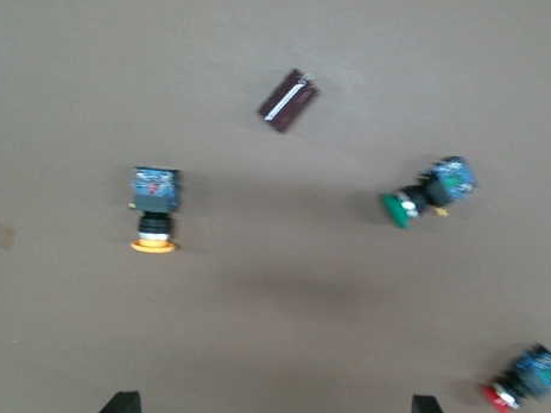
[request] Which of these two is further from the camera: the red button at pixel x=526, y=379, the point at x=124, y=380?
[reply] point at x=124, y=380
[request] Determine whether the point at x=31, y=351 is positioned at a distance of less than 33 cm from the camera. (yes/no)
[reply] No.
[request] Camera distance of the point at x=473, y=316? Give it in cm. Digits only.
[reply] 45
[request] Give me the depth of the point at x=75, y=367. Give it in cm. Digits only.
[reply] 49
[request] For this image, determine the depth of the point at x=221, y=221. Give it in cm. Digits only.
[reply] 45
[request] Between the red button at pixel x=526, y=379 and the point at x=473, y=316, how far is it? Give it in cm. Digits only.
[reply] 8
